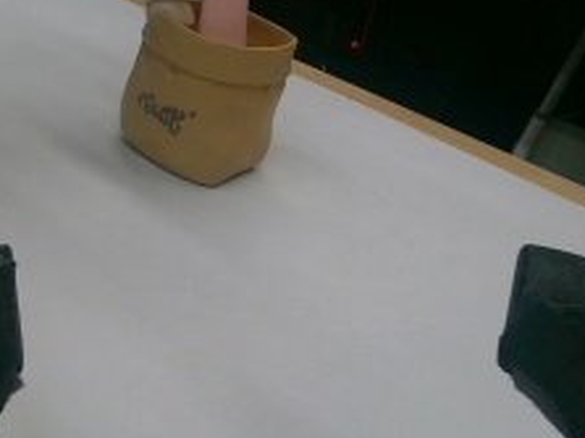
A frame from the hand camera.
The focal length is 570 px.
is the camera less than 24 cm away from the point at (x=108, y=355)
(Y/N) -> Y
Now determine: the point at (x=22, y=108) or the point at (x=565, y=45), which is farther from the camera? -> the point at (x=565, y=45)
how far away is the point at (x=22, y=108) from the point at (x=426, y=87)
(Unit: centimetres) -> 165.1 cm
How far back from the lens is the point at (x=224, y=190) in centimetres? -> 30.5 cm
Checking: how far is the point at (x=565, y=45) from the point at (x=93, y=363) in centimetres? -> 161.6 cm
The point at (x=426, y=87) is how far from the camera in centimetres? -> 183.6 cm
